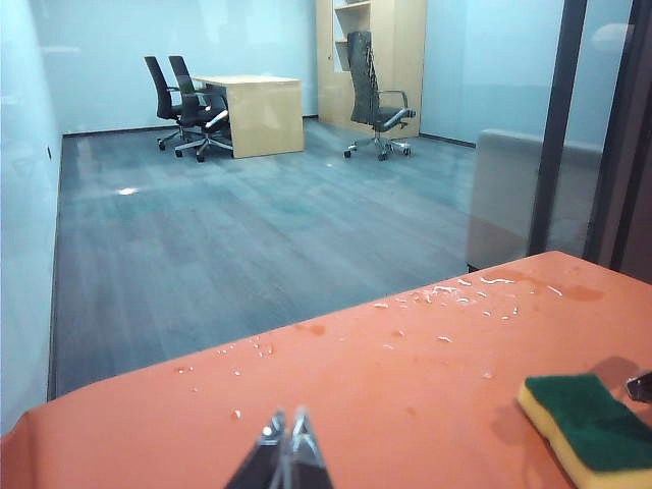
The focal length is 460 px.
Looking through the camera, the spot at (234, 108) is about 4.40 m away.
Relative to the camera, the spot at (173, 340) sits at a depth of 1.75 m.
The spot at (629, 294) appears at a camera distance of 0.60 m.
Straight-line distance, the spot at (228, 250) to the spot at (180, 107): 2.77 m.
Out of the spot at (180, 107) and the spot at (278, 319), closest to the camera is the spot at (278, 319).
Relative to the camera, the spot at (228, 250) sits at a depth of 2.54 m.
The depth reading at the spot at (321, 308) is 1.95 m.
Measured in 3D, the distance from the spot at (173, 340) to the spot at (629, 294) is 1.54 m.
